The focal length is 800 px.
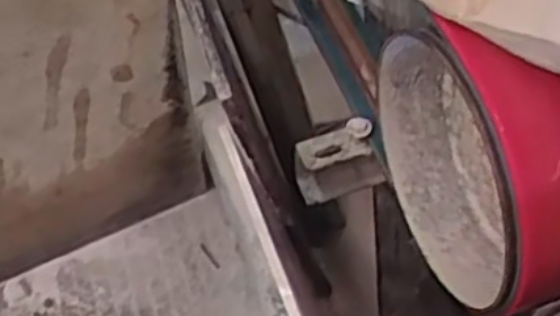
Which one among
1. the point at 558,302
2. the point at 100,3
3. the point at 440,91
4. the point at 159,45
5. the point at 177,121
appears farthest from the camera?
the point at 177,121

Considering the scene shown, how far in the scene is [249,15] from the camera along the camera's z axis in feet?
3.611

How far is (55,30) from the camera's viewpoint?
101.5 cm

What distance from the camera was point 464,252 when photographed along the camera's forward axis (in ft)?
2.708

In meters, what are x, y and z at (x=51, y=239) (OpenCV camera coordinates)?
(-0.376, 0.134, 1.344)

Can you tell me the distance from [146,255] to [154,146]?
0.715 ft

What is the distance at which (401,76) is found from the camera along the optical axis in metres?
0.827

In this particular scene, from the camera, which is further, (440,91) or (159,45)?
(159,45)

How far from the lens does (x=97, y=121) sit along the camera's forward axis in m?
1.176

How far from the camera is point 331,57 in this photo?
107.1cm

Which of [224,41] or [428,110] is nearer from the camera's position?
[428,110]

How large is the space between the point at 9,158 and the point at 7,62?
196 mm

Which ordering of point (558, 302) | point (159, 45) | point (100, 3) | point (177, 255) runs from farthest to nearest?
point (177, 255), point (159, 45), point (100, 3), point (558, 302)

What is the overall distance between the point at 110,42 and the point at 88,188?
31.1 cm

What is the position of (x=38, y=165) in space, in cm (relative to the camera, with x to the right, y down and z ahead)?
(-35.6, 1.1, 120.2)

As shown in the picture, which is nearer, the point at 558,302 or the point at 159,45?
the point at 558,302

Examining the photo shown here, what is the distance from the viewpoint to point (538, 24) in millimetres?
541

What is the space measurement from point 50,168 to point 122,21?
0.938 feet

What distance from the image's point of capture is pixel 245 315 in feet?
4.308

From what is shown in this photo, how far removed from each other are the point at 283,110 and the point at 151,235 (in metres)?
0.352

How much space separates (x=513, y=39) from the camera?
1.872ft

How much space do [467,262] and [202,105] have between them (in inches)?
24.98

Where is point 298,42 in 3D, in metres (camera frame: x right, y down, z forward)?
(0.034, -0.215, 1.490)
